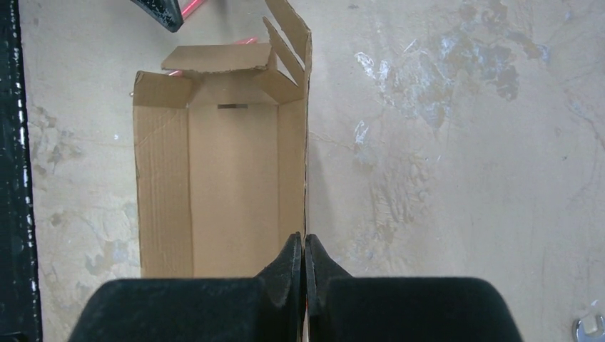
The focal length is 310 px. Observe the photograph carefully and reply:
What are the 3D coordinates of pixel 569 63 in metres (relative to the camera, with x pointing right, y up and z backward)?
(0.277, 0.118, -0.324)

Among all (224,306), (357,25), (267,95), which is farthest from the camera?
(357,25)

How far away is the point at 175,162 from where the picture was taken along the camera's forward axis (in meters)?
0.30

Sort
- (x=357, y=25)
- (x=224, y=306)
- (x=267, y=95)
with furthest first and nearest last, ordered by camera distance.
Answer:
1. (x=357, y=25)
2. (x=267, y=95)
3. (x=224, y=306)

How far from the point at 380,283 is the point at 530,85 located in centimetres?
38.1

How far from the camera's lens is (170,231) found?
29.8 cm

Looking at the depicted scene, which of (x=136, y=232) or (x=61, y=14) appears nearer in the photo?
(x=136, y=232)

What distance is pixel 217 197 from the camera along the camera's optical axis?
315 millimetres

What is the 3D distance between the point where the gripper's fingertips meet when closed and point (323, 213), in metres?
0.17

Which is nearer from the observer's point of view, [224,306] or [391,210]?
[224,306]

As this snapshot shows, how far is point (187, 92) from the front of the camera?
303 millimetres

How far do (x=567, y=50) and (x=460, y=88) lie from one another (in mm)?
122

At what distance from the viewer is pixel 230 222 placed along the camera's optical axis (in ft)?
1.03

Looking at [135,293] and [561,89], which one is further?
[561,89]

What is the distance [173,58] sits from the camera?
26.3 cm

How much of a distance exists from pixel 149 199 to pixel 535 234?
0.38m

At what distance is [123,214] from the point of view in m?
0.33

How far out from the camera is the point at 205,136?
1.030 feet

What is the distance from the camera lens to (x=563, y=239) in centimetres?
31.0

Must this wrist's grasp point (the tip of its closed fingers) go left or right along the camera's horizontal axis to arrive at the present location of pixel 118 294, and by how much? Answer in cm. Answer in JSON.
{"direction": "left", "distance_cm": 1.9}

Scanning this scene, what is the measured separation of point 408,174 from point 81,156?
34.9 cm

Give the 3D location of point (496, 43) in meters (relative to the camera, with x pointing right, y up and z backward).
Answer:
(0.201, 0.141, -0.327)

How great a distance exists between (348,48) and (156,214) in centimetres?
25.6

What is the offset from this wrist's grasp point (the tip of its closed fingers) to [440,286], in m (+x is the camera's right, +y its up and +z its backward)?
(0.017, 0.023, 0.112)

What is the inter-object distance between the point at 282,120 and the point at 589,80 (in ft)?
1.07

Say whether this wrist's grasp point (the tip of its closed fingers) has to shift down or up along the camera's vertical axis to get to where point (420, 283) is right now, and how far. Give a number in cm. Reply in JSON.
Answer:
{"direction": "up", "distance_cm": 2.4}

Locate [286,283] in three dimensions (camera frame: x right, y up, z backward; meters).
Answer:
(-0.006, -0.029, -0.082)
